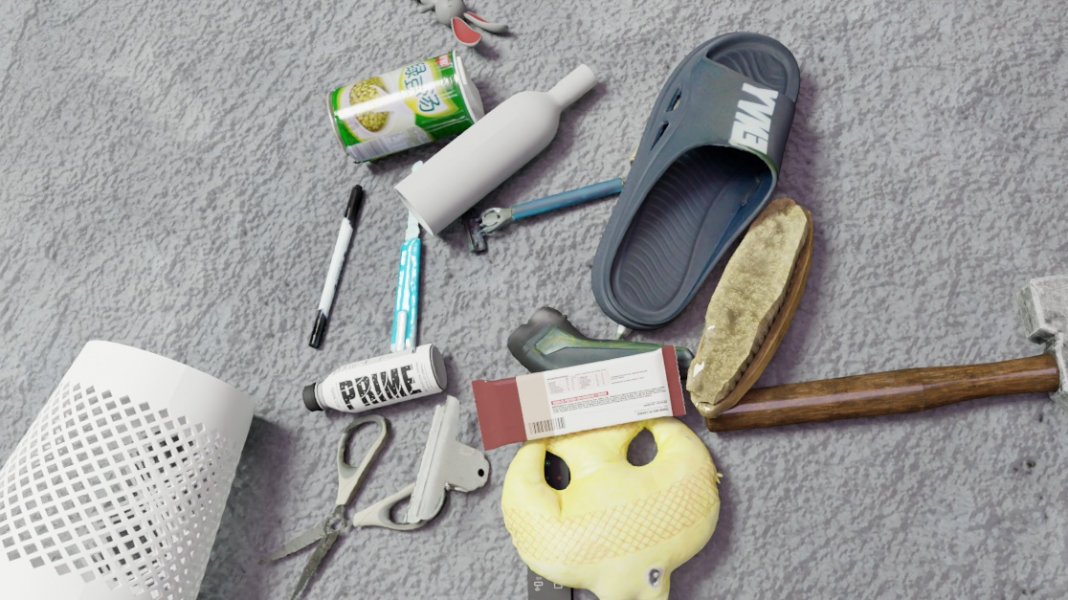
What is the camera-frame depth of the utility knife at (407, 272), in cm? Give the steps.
Edges: (414, 215), (402, 350)
Real span parallel to the image plane ≈ 11.8 cm
Span in pixels = √((414 − 402)² + (350 − 215)²) = 136 px
Focal length ≈ 880 px
Distance from the camera = focal length × real span / span in pixels = 880 × 11.8 / 136 = 76.4 cm
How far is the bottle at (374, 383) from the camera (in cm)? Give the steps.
Edges: (303, 400), (444, 366)
Real span parallel to the image plane ≈ 12.1 cm
Span in pixels = √((444 − 303)² + (400 − 366)²) = 145 px
Distance from the camera = focal length × real span / span in pixels = 880 × 12.1 / 145 = 73.4 cm
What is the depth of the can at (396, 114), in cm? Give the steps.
Edges: (335, 132), (476, 85)
Real span parallel to the image plane ≈ 13.0 cm
Span in pixels = √((476 − 335)² + (132 − 85)²) = 149 px
Distance from the camera = focal length × real span / span in pixels = 880 × 13.0 / 149 = 76.8 cm
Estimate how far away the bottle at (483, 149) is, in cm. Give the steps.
Edges: (410, 213), (591, 69)
Real span parallel to the image plane ≈ 19.8 cm
Span in pixels = √((591 − 410)² + (213 − 69)²) = 231 px
Distance from the camera = focal length × real span / span in pixels = 880 × 19.8 / 231 = 75.4 cm
